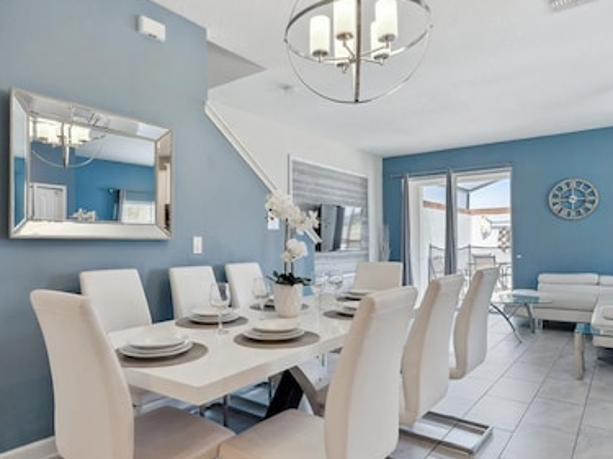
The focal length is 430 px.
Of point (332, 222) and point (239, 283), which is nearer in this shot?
point (239, 283)

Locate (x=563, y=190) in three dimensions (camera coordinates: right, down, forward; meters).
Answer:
(3.50, -0.52, 6.34)

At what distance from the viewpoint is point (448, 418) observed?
276 centimetres

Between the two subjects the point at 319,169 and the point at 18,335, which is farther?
the point at 319,169

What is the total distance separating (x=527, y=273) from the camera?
21.5 feet

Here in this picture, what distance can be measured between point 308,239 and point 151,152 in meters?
2.74

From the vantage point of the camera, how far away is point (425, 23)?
319 cm

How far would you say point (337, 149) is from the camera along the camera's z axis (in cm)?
662

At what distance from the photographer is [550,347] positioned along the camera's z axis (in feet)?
15.9

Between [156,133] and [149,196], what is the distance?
1.37ft

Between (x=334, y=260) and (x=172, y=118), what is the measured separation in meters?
3.84

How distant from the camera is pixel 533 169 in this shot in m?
6.56

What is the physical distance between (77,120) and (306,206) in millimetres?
3834

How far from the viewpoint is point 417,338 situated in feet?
6.12

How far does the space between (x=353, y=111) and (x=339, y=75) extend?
45.8 inches

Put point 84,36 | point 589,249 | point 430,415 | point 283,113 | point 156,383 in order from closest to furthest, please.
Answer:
point 156,383 < point 84,36 < point 430,415 < point 283,113 < point 589,249

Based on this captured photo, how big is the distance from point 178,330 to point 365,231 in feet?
18.2

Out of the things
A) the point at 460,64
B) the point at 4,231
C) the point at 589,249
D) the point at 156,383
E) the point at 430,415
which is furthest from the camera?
the point at 589,249

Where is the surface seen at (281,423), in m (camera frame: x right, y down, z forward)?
(-0.10, 0.75, 1.60)

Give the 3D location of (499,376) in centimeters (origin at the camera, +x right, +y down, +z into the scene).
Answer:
(162, 126, 377)

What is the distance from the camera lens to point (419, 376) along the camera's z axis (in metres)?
1.84

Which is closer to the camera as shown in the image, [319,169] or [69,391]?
[69,391]

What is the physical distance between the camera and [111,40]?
2543 millimetres
